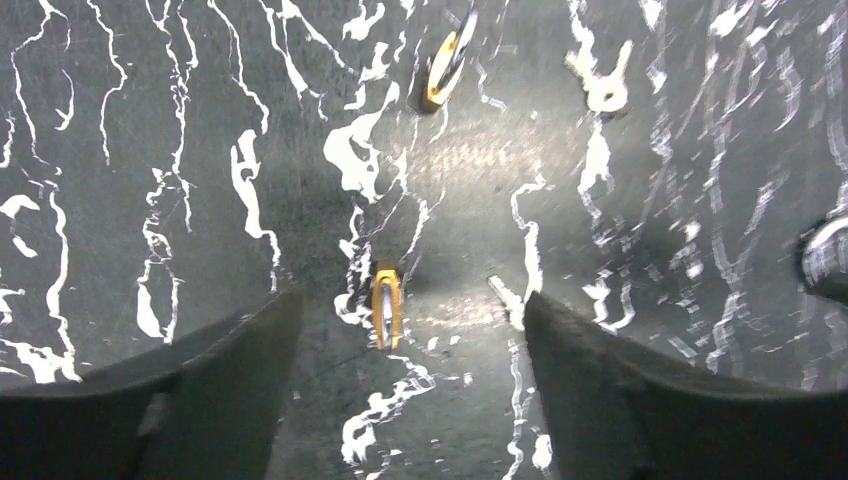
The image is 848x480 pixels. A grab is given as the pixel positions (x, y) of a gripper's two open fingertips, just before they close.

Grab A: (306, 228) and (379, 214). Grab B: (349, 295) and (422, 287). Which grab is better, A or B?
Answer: B

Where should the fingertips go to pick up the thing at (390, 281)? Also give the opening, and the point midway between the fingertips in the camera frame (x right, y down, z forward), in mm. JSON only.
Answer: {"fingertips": [[351, 308], [421, 310]], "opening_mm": 36, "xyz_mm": [-15, 33, 221]}

